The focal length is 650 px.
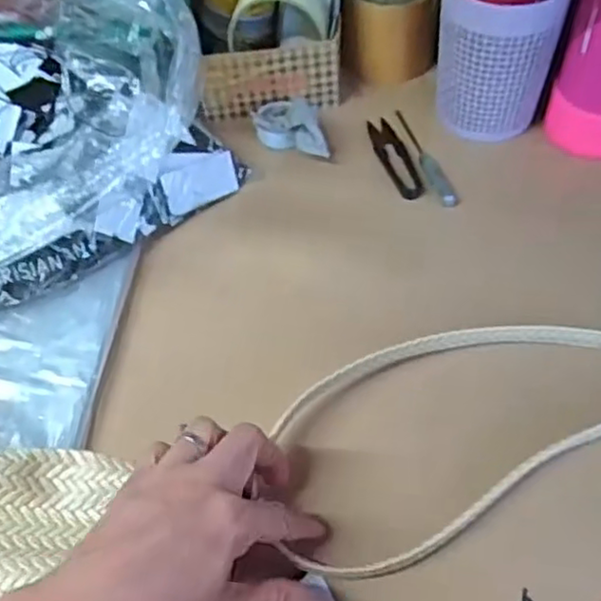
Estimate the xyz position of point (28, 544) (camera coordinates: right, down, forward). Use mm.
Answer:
(-142, 127, 333)

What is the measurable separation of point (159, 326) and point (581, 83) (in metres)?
0.356

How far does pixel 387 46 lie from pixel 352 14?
0.134ft

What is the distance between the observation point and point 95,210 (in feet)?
1.537

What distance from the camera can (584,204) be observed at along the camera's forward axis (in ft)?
1.574

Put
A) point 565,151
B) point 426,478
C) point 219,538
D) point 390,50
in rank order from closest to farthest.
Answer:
point 219,538 < point 426,478 < point 565,151 < point 390,50

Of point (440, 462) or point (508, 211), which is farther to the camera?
point (508, 211)

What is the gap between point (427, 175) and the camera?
52.6 cm

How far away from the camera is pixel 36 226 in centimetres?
45.4

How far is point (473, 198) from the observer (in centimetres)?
50.8

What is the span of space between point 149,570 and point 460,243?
331mm

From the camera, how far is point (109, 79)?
1.602 ft

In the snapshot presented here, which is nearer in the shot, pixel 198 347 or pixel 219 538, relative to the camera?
pixel 219 538

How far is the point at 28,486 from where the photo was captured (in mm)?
352

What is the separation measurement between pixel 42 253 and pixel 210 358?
136 millimetres

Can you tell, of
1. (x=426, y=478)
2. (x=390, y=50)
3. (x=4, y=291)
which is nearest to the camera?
(x=426, y=478)

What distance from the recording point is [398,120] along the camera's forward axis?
1.866 ft

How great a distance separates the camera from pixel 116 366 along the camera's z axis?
0.438 m

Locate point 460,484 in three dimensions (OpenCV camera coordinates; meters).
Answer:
(0.094, 0.108, 0.375)

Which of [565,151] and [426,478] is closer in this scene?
[426,478]

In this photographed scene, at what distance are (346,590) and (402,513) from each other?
0.180 feet

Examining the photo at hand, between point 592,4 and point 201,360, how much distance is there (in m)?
0.361

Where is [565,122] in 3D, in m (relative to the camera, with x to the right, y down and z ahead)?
(0.206, -0.137, 0.517)
